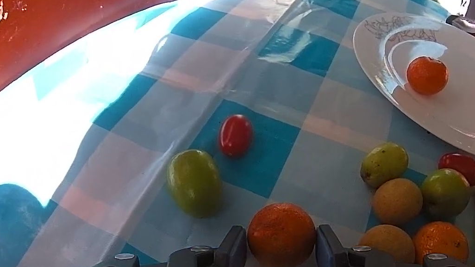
the on-screen vertical direction for getting the white plate near (388,40) to the green fruit near (193,176) is down
With the white plate near (388,40) as reference, camera depth of the green fruit near (193,176): closer.
compared to the white plate near (388,40), the blue checked cloth near (49,183) is more to the left in this shot.
Horizontal move in the image needed to bring the green fruit near (193,176) to the white plate near (388,40): right.
